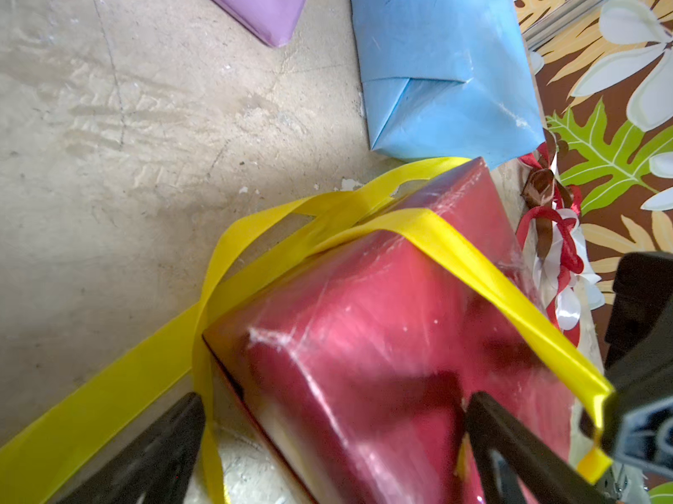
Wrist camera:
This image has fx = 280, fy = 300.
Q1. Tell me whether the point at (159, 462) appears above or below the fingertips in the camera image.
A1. In the camera image, the point at (159, 462) is below the fingertips.

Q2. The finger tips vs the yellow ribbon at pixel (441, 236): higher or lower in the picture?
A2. The finger tips are lower in the picture.

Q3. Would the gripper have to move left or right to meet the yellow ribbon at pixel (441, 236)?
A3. Pretty sure it's right.

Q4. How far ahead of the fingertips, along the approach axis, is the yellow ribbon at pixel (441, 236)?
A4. Roughly 2.2 cm ahead of the tips.

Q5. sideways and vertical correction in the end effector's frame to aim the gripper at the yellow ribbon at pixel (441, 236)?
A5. It's 3.3 cm right and 5.0 cm up.

